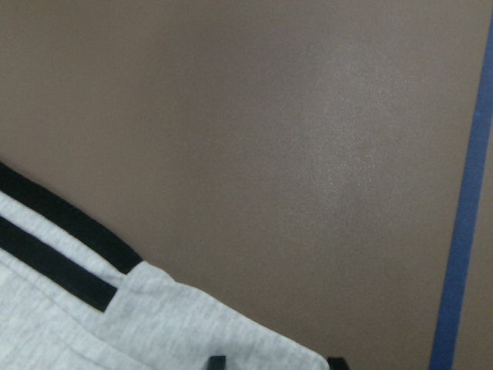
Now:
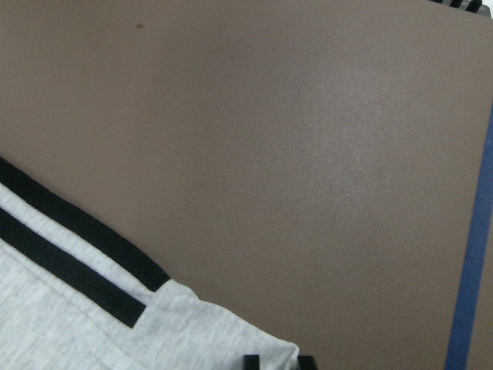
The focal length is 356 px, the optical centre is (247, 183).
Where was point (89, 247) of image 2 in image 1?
[55, 229]
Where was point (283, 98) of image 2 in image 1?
[262, 70]
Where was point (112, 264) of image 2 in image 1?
[79, 246]
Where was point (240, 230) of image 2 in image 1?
[217, 208]
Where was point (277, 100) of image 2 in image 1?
[256, 73]
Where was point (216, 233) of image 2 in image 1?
[191, 212]
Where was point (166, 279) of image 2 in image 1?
[138, 261]
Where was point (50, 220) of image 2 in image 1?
[13, 200]
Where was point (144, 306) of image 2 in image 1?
[115, 289]
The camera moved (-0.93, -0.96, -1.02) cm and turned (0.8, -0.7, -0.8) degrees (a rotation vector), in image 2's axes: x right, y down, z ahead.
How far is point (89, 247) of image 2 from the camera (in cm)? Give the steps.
In image 1: (55, 229)
Lens distortion: small
Without the rotation = (55, 229) rotated by (-0.8, 0.7, 0.8) degrees = (60, 231)
Disparity in x = 60 - 89 = -29 px
Pixels from centre = 60 - 247 = -187 px
Depth = (focal length × move right - pixels from centre × move ahead) / disparity = (356 × (-0.93) - (-187) × (-1.02)) / (-29) = (-331.08 - 190.74) / (-29) = -521.82 / (-29) = 18.0 cm
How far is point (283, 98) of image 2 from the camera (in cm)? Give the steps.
In image 1: (262, 70)
Lens distortion: small
Without the rotation = (262, 70) rotated by (-0.8, 0.7, 0.8) degrees = (268, 76)
Disparity in y = 76 - 98 = -22 px
Pixels from centre = 76 - 183 = -107 px
Depth = (focal length × move down - pixels from centre × move ahead) / disparity = (356 × (-0.96) - (-107) × (-1.02)) / (-22) = (-341.76 - 109.14) / (-22) = -450.9 / (-22) = 20.5 cm
